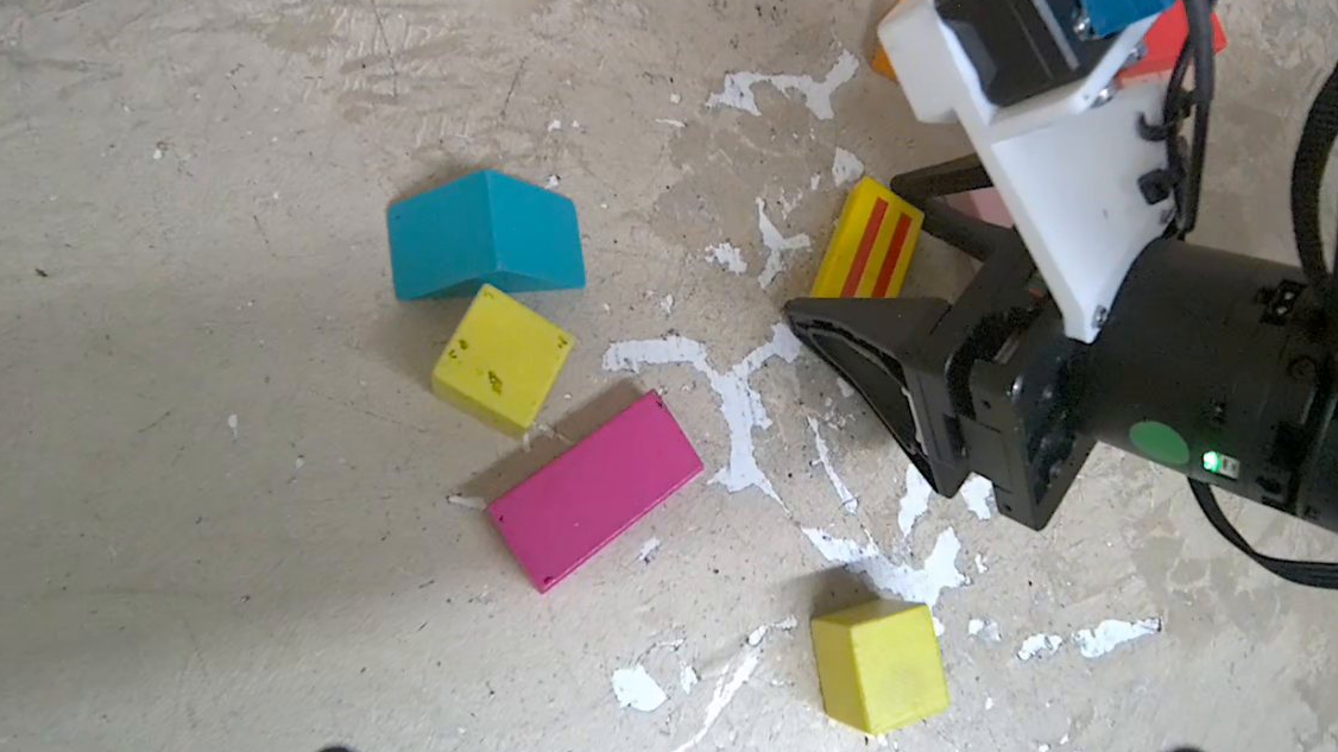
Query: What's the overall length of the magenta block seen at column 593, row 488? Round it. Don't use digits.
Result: Six centimetres.
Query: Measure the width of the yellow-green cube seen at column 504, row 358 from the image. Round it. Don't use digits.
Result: Three centimetres.
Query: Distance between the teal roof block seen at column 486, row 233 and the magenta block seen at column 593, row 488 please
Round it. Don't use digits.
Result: Eight centimetres.
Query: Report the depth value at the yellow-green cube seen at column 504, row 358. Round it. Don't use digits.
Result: Twenty-two centimetres.
